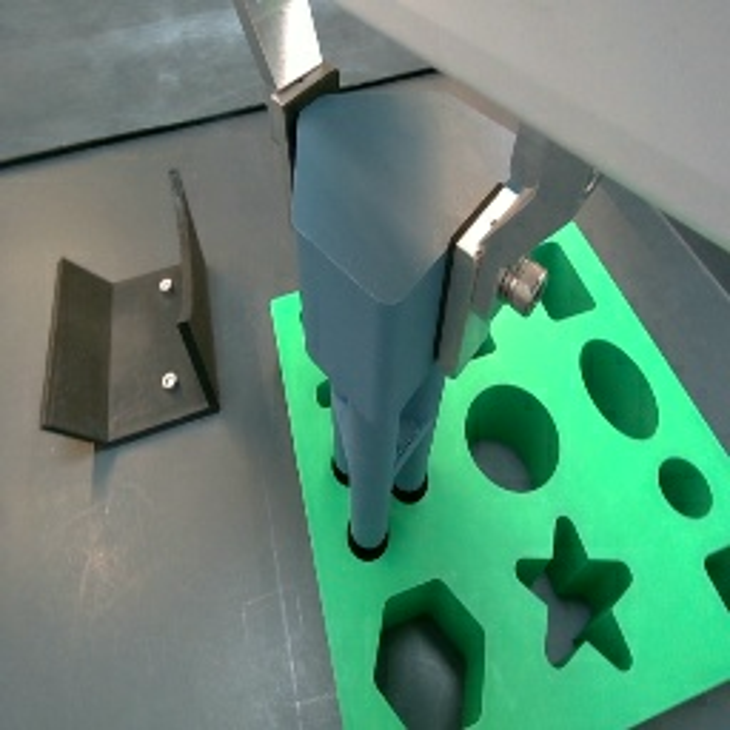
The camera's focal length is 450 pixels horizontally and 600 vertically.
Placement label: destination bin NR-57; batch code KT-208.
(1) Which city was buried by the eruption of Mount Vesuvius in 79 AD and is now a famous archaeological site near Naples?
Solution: The city was Pompeii.
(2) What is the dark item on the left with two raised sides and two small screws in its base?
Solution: An angled bracket or cradle
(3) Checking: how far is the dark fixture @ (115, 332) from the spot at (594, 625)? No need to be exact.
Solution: 360 mm
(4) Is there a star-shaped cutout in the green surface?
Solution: Yes, there is.
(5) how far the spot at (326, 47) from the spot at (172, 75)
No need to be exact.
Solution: 173 mm
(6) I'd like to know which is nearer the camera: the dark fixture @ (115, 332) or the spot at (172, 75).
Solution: the dark fixture @ (115, 332)
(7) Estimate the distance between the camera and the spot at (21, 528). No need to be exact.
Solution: 288 mm
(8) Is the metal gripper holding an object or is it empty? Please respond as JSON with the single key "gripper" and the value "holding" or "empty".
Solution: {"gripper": "holding"}
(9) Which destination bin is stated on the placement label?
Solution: NR-57
